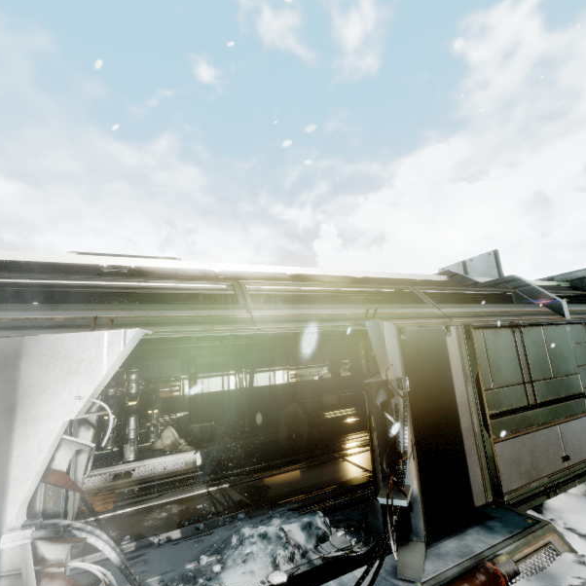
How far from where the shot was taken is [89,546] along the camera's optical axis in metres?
5.28

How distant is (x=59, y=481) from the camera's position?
7.76ft

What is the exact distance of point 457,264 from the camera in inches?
685

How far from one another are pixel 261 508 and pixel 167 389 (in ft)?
20.2

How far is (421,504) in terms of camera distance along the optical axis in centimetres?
388

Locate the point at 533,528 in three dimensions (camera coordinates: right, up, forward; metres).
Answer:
(3.10, -3.03, 3.92)

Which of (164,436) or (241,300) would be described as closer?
(241,300)

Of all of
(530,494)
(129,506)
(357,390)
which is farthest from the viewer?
(357,390)

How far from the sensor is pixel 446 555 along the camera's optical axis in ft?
11.7

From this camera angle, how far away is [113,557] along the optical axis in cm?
231

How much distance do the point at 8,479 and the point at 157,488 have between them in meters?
6.39

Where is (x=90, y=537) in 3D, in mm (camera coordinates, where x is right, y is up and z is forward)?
(-1465, -1775, 2280)

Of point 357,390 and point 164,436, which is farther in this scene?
point 357,390

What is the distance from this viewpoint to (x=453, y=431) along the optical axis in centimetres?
464

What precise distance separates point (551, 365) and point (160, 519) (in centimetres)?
798

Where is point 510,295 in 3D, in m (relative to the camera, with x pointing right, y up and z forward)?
(6.12, -0.08, 8.61)

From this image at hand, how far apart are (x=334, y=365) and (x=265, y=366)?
317 centimetres

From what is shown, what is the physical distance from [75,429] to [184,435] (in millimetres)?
8569

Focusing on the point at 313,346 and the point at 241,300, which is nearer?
the point at 241,300

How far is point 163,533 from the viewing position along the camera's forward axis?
212 inches

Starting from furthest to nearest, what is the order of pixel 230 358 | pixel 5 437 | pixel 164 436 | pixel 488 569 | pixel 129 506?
pixel 230 358 > pixel 164 436 > pixel 129 506 > pixel 488 569 > pixel 5 437

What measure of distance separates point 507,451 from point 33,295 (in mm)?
9579

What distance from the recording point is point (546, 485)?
4999mm
